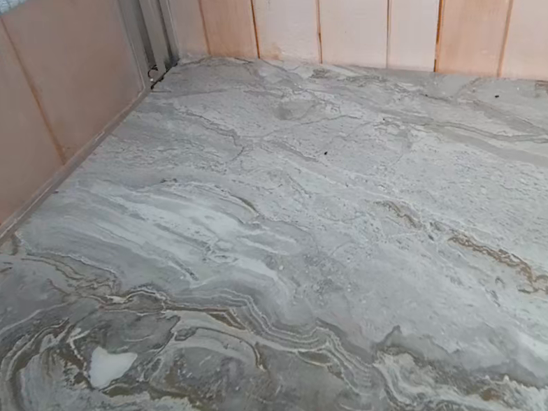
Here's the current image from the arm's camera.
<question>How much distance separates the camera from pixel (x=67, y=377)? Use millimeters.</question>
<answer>249 mm, roughly.</answer>
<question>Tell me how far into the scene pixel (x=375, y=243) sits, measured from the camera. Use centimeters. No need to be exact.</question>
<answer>It's about 27 cm away.</answer>
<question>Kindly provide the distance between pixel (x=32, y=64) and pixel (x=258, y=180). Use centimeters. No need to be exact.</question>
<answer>It comes to 20 cm.</answer>
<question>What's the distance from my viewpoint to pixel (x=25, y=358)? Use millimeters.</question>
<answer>Pixel (x=25, y=358) sits about 261 mm away.</answer>
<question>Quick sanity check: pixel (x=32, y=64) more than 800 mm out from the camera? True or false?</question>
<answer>false</answer>
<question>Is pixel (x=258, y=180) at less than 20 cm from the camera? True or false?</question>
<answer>false</answer>
